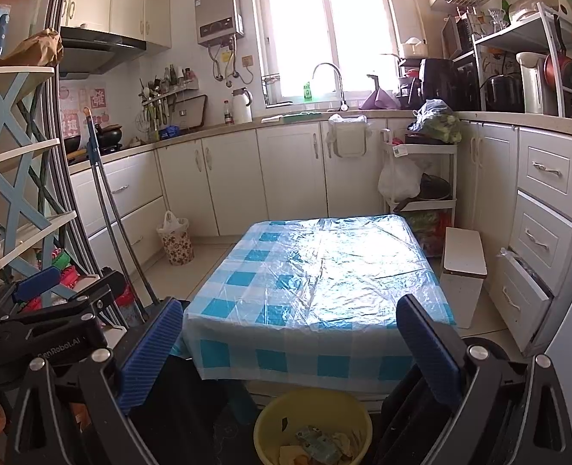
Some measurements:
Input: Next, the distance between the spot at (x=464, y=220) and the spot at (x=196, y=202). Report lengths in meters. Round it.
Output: 1.63
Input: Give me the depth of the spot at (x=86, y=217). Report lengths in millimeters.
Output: 1066
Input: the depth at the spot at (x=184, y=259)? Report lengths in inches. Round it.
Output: 64
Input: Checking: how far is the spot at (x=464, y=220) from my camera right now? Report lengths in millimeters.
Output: 1132
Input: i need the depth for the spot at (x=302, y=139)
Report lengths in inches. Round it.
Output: 55
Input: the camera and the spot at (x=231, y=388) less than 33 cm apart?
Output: No
